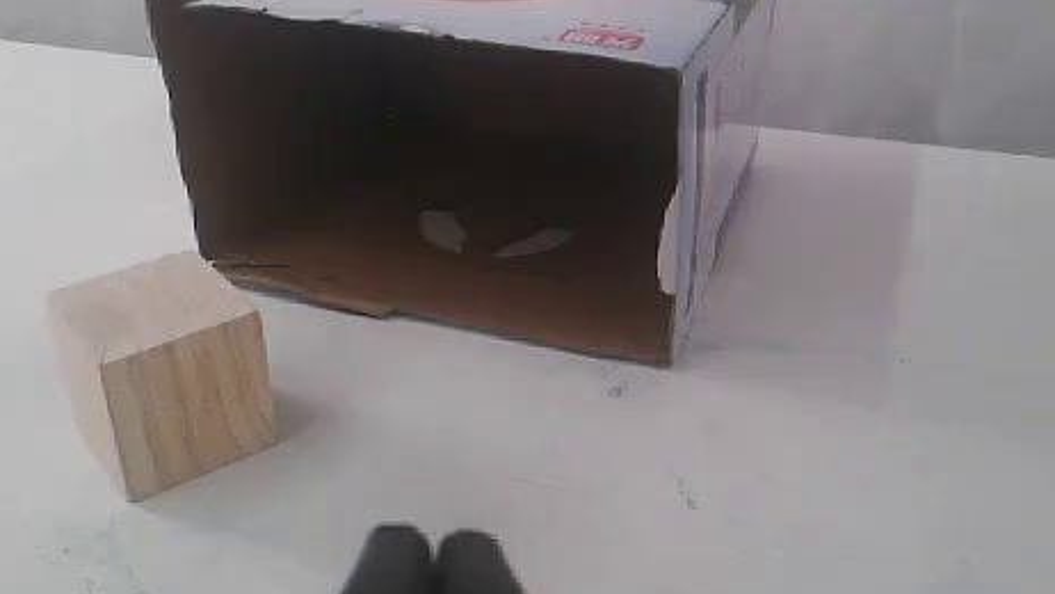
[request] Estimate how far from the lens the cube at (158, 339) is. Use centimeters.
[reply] 38.8 cm.
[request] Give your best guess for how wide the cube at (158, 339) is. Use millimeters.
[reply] 75 mm.
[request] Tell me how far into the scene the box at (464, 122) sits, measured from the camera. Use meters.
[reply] 0.687 m.
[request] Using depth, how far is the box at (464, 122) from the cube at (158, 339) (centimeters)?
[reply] 34.4 cm.
